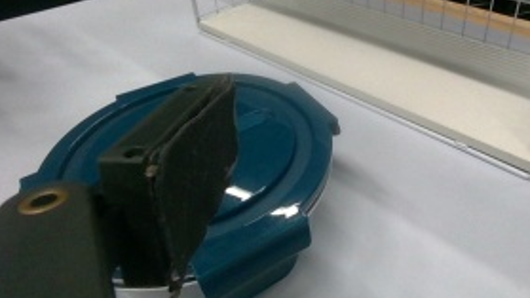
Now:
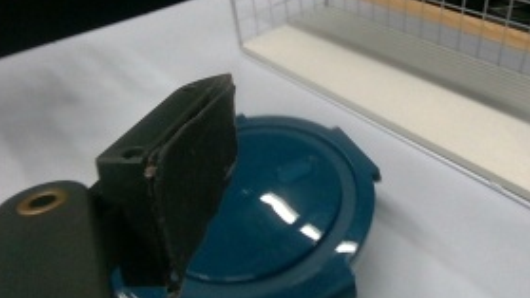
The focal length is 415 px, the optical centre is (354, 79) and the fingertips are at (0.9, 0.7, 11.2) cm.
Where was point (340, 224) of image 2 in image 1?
[294, 171]
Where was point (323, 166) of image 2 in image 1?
[278, 118]
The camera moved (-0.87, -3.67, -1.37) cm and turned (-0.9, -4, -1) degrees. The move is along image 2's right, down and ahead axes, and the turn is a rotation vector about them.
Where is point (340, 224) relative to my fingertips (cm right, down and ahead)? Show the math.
Match in image 1: (294, 171)
Lens distortion: small
Corrected for the turn = (294, 171) rotated by (0.9, 4, 1) degrees = (322, 163)
Disparity in y = 163 - 224 = -61 px
Pixels from centre = 163 - 79 = 84 px
Depth = (focal length * move down - pixels from centre * move ahead) / disparity = (415 * (-3.67) - 84 * (-1.37)) / (-61) = (-1523.05 - (-115.08)) / (-61) = -1407.97 / (-61) = 23.1 cm
Right of the camera = (x - centre x) * depth / focal length = (340 - 354) * 23.1 / 415 = -0.8 cm
Down from the camera = (y - centre y) * depth / focal length = (224 - 79) * 23.1 / 415 = 8.1 cm
From the fingertips = (right, down, depth) - fingertips = (-0.8, 8.1, 23.1) - (0.9, 0.7, 11.2) = (-1.7, 7.4, 11.9) cm
Between the fingers? no
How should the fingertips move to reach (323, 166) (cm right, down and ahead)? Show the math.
Match in image 1: (278, 118)
Lens distortion: small
Corrected for the turn = (278, 118) rotated by (0.9, 4, 1) degrees = (307, 110)
Disparity in y = 110 - 166 = -56 px
Pixels from centre = 110 - 79 = 31 px
Depth = (focal length * move down - pixels from centre * move ahead) / disparity = (415 * (-3.67) - 31 * (-1.37)) / (-56) = (-1523.05 - (-42.47)) / (-56) = -1480.58 / (-56) = 26.4 cm
Right of the camera = (x - centre x) * depth / focal length = (323 - 354) * 26.4 / 415 = -2.0 cm
Down from the camera = (y - centre y) * depth / focal length = (166 - 79) * 26.4 / 415 = 5.5 cm
From the fingertips = (right, down, depth) - fingertips = (-2.0, 5.5, 26.4) - (0.9, 0.7, 11.2) = (-2.9, 4.8, 15.2) cm
Between the fingers? no
